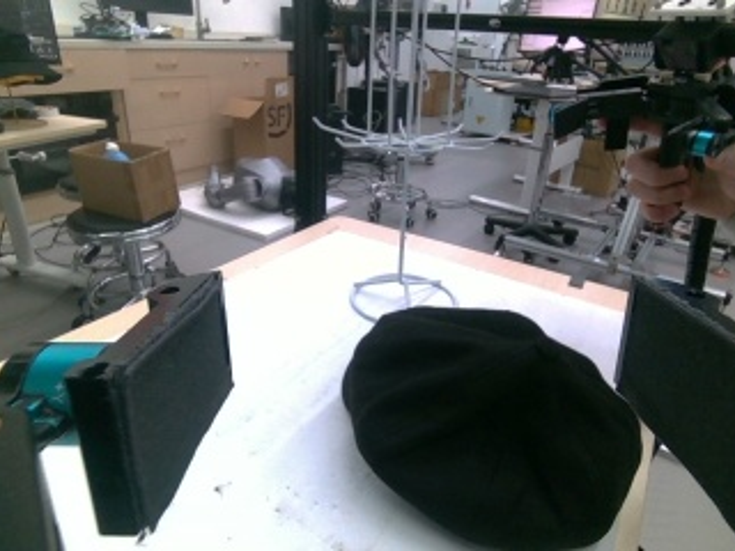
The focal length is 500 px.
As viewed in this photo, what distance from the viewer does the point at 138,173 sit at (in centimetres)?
143.0

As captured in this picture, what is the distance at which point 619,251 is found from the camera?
7.726 feet

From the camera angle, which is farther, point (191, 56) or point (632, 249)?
point (191, 56)

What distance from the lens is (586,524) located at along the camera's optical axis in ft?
1.07

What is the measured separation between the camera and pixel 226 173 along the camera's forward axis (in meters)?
3.48

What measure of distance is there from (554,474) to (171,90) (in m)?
3.28

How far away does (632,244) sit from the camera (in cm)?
261.0

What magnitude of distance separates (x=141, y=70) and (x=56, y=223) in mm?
1020

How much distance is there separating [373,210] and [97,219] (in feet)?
5.64

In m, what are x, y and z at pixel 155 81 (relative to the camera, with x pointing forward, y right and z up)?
(2.957, -1.256, 1.150)

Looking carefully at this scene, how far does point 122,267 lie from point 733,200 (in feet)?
6.11

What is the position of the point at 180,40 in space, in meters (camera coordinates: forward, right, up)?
(3.039, -1.139, 1.436)

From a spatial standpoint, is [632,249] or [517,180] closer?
[632,249]

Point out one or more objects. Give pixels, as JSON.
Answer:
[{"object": "stool", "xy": [122, 246]}]

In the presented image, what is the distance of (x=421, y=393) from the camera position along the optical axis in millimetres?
359

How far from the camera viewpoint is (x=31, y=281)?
2018mm

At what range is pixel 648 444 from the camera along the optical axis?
430 millimetres

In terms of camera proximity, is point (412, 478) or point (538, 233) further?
point (538, 233)
